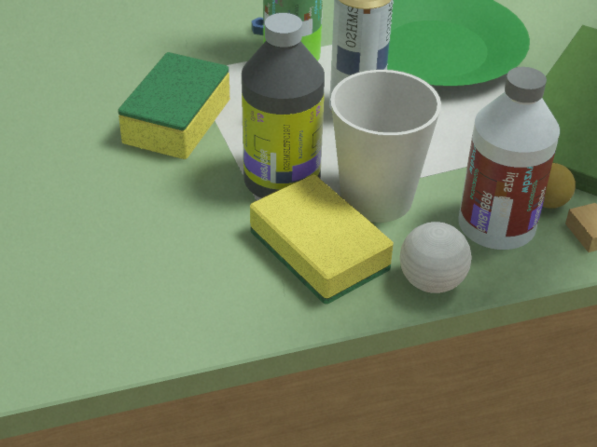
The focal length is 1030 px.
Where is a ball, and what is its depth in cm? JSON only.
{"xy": [435, 257], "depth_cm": 79.2}
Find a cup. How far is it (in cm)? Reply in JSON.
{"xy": [382, 156], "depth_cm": 82.7}
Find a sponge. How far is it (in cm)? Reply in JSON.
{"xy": [321, 238], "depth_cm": 82.8}
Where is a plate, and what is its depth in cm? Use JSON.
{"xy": [455, 40], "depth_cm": 109.6}
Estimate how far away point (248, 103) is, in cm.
85.2
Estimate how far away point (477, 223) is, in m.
0.861
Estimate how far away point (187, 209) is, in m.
0.899
